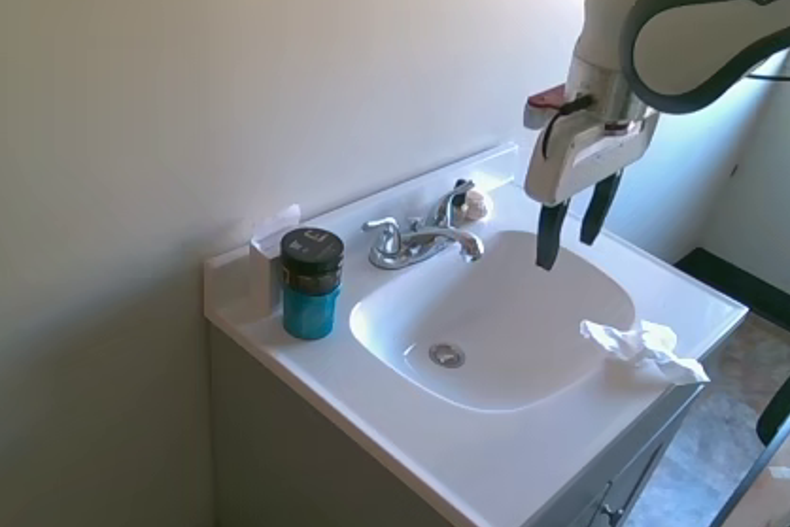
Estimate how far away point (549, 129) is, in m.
0.70
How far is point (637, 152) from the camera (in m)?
0.82
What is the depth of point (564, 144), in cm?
70.4
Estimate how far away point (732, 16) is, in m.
0.55
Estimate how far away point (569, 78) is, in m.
0.74
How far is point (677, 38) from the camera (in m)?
0.57
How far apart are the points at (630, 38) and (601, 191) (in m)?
0.26
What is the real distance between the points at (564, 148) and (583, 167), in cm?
5.1
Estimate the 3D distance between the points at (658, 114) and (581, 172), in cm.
13.3
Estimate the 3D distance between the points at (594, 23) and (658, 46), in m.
0.13
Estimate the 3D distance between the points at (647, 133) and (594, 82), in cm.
13.8
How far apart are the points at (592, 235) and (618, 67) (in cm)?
22.8
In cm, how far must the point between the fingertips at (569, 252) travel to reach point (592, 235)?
4.1
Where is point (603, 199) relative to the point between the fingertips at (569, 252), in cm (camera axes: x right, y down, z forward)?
3.5, -5.8, -1.5
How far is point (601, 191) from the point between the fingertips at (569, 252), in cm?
7.5
